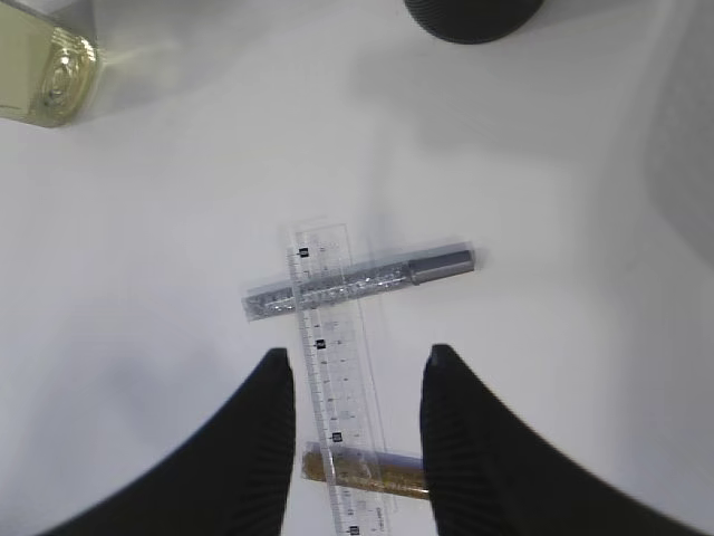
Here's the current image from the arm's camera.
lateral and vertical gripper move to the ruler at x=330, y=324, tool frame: left by 10 mm and down by 94 mm
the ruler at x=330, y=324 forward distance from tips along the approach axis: 164 mm
